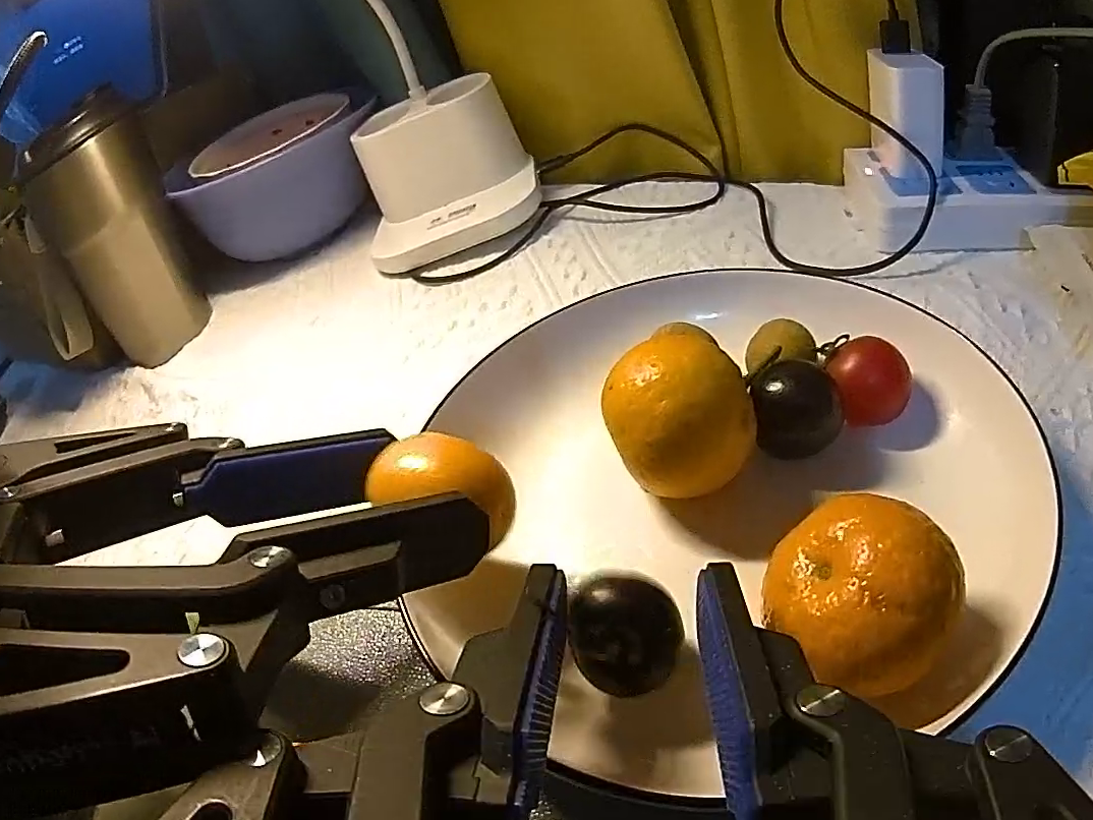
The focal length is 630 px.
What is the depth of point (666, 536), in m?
0.17
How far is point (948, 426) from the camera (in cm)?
17.4
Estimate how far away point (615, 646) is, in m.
0.12
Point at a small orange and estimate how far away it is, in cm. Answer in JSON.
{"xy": [867, 580], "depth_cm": 11.1}
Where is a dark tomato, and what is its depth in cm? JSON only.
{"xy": [624, 622], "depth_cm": 11.7}
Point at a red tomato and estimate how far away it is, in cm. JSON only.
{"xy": [867, 369], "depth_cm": 17.5}
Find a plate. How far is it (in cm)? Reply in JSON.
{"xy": [969, 456], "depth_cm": 16.2}
